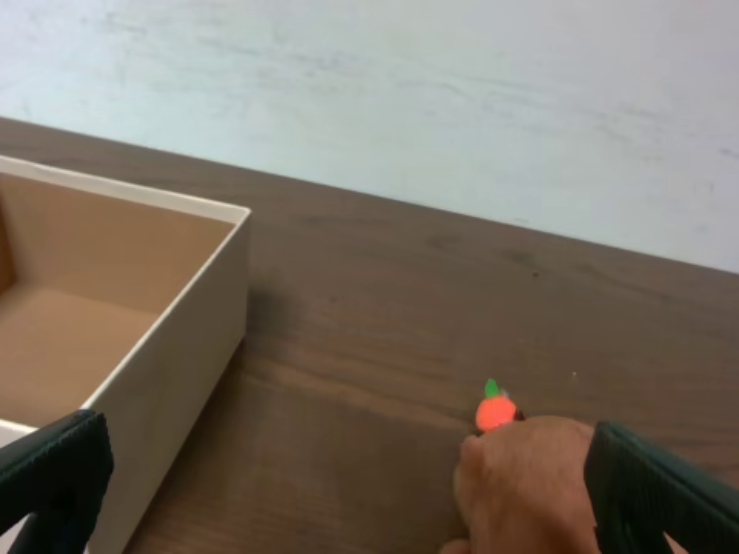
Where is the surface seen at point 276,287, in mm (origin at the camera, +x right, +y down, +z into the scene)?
(-79, 8, 417)

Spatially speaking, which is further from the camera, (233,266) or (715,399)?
(715,399)

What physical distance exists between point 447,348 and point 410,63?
0.304 metres

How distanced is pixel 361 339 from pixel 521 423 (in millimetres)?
164

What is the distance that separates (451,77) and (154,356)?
1.420 ft

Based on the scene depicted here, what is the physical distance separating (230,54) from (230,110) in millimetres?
60

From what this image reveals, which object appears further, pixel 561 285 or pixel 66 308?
pixel 561 285

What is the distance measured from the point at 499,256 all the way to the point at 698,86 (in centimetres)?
24.3

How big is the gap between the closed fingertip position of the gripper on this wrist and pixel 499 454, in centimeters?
15.8

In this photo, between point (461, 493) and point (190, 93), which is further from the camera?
point (190, 93)

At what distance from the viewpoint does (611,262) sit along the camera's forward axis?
0.566m

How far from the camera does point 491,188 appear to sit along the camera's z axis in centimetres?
57.0

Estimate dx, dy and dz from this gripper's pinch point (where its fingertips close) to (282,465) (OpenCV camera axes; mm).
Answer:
(-43, 71, 182)

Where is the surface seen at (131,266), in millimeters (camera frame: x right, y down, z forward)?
(-160, -7, 326)

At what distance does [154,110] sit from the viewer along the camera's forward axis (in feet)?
1.922

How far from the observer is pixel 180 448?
26.9cm

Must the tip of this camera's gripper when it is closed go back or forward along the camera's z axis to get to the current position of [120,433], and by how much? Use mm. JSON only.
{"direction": "forward", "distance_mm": 83}

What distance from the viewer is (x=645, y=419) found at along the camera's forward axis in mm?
361

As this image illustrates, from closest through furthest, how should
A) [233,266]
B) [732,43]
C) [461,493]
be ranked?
[461,493] → [233,266] → [732,43]

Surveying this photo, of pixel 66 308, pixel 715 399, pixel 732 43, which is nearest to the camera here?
pixel 66 308

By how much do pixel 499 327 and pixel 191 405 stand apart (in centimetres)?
26.4

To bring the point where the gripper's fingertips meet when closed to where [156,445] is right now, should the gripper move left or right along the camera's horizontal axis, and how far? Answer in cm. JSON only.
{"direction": "left", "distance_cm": 8.9}

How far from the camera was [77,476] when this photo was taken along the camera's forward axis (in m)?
0.084

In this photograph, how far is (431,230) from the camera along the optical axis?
55.8 centimetres

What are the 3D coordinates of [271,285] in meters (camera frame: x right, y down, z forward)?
(-0.083, 0.007, 0.418)

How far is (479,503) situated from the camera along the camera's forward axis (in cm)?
23.7

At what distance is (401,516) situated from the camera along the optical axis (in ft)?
0.867
